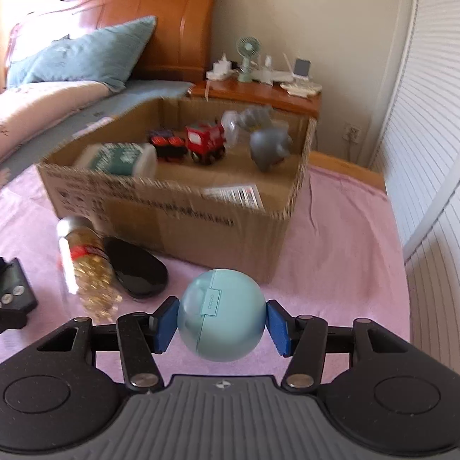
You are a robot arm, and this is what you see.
If a reach ended at the red toy train instead of the green-labelled bottle near (118, 159), which way must the arm go to fix it, left or right? Return JSON.
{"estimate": "left"}
Reading this image like a line of Arabic text, which would you reach first, the green-labelled bottle near (118, 159) or the grey toy? Return JSON.
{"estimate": "the grey toy"}
From the middle of the image, which direction, left or right, should a sideways sweep go so that it meets the blue pillow near (79, 57) on its way to the border? Return JSON.
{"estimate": "left"}
